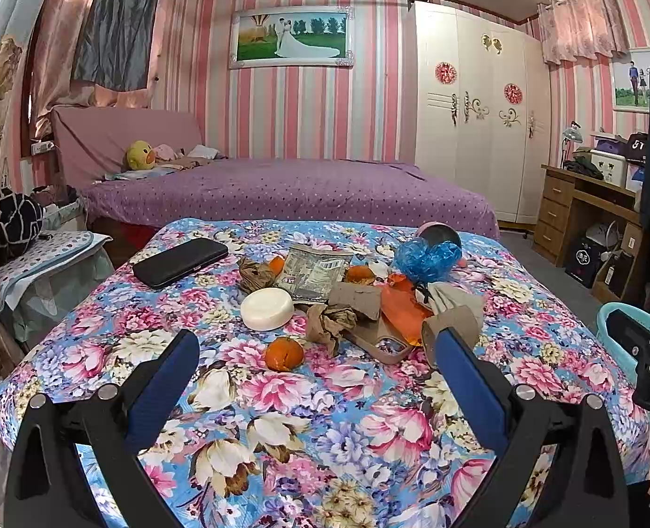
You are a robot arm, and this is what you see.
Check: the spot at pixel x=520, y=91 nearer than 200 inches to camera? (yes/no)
Yes
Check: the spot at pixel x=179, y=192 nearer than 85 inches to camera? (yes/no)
Yes
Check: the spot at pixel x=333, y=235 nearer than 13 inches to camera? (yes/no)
No
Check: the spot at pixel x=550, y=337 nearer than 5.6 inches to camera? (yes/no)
No
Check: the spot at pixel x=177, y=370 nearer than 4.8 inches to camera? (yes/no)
Yes
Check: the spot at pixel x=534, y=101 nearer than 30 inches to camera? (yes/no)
No
